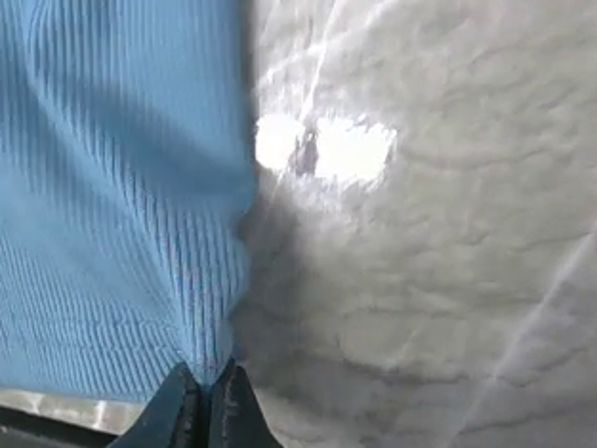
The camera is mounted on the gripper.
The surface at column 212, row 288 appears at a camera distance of 13.7cm.
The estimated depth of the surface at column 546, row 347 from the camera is 13.3cm.
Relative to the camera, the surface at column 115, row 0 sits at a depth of 13.9cm.
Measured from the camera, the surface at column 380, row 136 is 13.2cm away.
